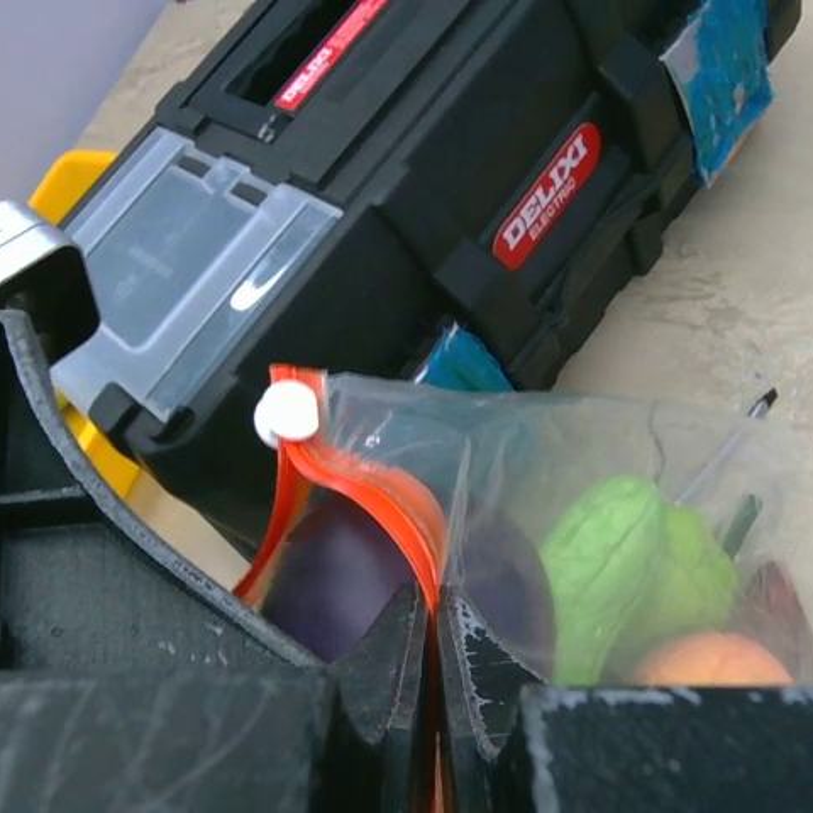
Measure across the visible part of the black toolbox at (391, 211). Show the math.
Physical span ≈ 23.0 cm
Endpoints: (208, 57), (566, 358)
Span in pixels = √((566 − 208)² + (358 − 57)²) = 468 px
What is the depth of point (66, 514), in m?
0.135
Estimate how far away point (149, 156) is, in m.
0.340
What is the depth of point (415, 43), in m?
0.298
